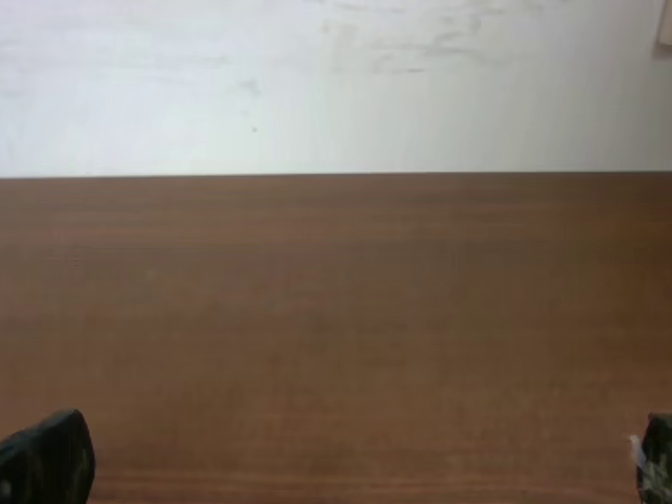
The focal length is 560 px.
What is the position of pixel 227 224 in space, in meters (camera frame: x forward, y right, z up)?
(0.529, -0.101, 0.026)

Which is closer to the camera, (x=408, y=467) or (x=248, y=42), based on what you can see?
(x=408, y=467)

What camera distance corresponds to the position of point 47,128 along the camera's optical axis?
0.61 meters

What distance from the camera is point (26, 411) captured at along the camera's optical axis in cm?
33.3

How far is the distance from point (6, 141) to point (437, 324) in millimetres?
509

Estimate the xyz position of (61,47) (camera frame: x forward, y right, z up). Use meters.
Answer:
(0.564, -0.272, 0.203)

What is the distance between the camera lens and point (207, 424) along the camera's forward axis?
32.0 centimetres

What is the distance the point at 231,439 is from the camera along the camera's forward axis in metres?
0.31

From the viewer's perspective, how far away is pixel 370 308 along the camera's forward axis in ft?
1.34

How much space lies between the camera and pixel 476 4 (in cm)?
53.3

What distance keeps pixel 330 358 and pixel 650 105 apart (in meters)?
0.46

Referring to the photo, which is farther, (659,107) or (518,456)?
(659,107)

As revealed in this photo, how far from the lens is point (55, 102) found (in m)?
0.59

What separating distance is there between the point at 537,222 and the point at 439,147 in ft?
0.49

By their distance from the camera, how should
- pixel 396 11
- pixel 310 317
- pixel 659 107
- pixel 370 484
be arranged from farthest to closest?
pixel 659 107, pixel 396 11, pixel 310 317, pixel 370 484

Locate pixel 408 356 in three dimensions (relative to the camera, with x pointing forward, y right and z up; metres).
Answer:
(0.363, 0.047, -0.068)

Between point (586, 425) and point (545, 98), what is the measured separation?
38.4 cm

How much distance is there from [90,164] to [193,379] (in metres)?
0.37

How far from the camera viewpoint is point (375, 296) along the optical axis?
422 millimetres

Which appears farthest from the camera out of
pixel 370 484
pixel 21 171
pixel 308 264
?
pixel 21 171

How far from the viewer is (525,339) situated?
14.67 inches

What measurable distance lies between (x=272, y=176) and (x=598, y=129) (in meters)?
0.36

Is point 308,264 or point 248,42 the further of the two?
point 248,42
